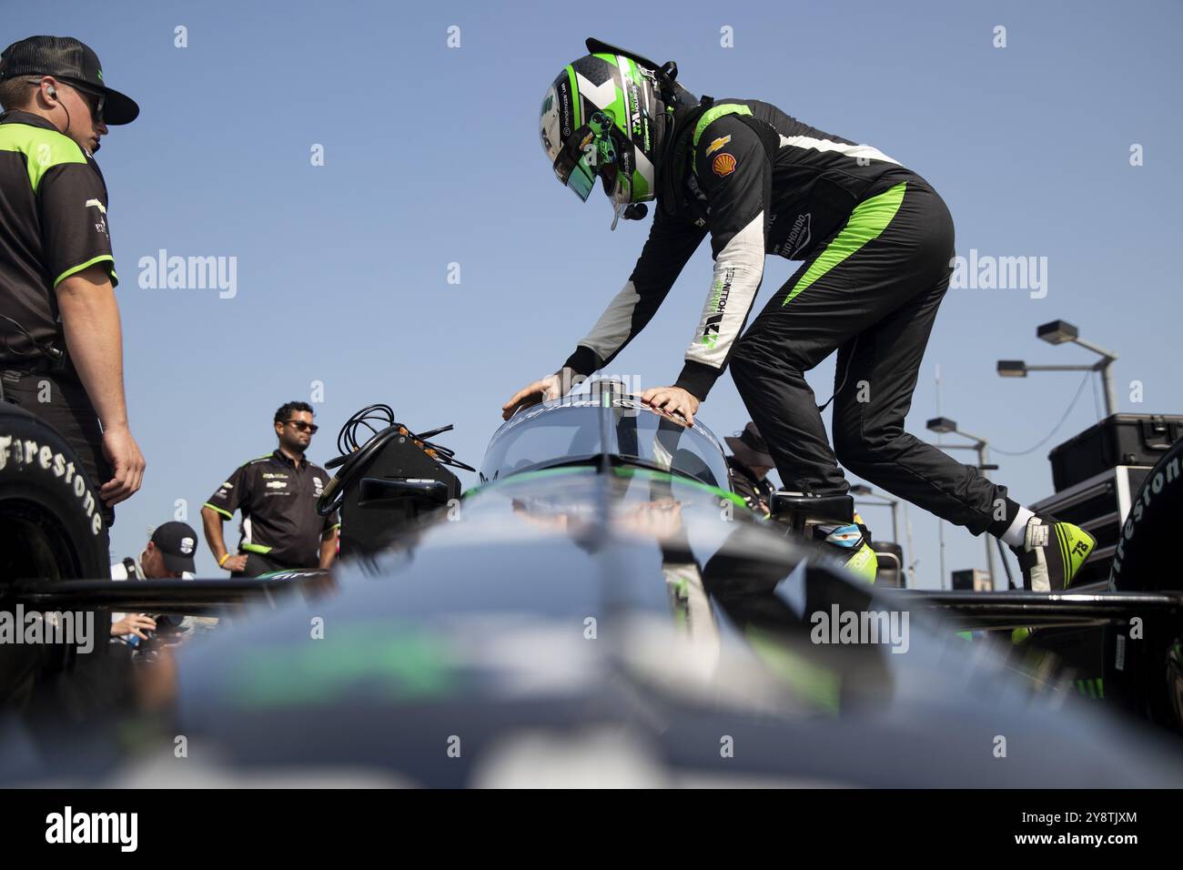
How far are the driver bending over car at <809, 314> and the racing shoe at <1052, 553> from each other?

about 0.59 m

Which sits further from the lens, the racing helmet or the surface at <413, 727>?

the racing helmet

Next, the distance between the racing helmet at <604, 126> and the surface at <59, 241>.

about 1.03 m

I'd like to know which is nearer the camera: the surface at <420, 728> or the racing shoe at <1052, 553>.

the surface at <420, 728>

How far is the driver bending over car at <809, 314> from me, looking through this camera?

about 2.57 m

